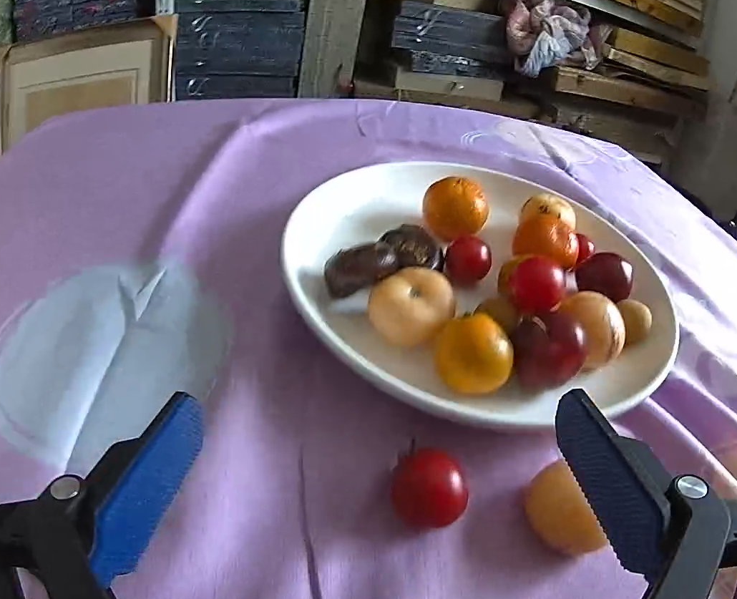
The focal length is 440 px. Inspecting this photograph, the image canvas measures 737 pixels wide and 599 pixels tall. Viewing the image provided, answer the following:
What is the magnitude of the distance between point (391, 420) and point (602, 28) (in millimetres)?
1488

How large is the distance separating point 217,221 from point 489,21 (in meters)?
1.23

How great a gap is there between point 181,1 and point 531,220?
4.150 ft

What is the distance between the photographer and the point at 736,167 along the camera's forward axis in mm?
1139

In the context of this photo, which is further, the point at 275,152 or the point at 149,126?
the point at 149,126

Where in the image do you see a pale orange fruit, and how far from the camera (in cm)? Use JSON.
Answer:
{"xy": [561, 506], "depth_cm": 15.3}

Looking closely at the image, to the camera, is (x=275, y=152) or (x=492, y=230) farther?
(x=275, y=152)

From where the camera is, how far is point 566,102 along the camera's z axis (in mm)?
1213

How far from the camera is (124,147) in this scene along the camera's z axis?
422 millimetres

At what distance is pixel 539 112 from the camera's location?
1301 mm

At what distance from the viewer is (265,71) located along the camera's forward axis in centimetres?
117.7

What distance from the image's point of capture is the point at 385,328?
222 millimetres

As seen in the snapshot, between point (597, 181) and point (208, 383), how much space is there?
0.49 meters

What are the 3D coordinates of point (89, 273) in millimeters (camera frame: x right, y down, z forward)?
(-193, -15, 260)

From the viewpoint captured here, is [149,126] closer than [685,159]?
Yes

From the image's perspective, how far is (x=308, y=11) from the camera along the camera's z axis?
42.78 inches

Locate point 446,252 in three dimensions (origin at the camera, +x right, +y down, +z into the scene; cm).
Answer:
(5.0, -2.9, 27.7)

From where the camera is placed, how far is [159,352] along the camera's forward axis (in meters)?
0.22

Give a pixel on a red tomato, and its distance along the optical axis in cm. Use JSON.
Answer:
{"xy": [428, 487], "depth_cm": 15.9}
